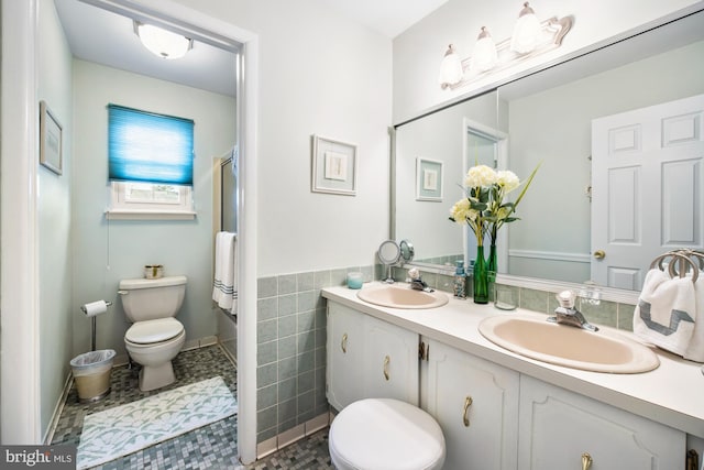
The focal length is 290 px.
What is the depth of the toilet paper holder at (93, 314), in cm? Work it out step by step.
Endpoints: (108, 301), (92, 351)
Actual size ≈ 41.2 cm
Size in the image = sqrt((108 - 92)^2 + (351 - 301)^2) = 52 px
Depth = focal length * actual size / size in the image = 290 * 41.2 / 52 = 229.8 cm
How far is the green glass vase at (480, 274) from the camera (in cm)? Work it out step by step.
Endpoints: (480, 245), (480, 304)
Actual size ≈ 29.0 cm
Size in the image = 304 - 245 = 59 px
Depth = focal length * actual size / size in the image = 290 * 29.0 / 59 = 142.5 cm
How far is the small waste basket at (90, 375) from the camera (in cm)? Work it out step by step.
Endpoints: (93, 350), (93, 400)
Actual size ≈ 33.5 cm
Size in the image = 400 - 350 = 50 px
Depth = focal length * actual size / size in the image = 290 * 33.5 / 50 = 194.3 cm
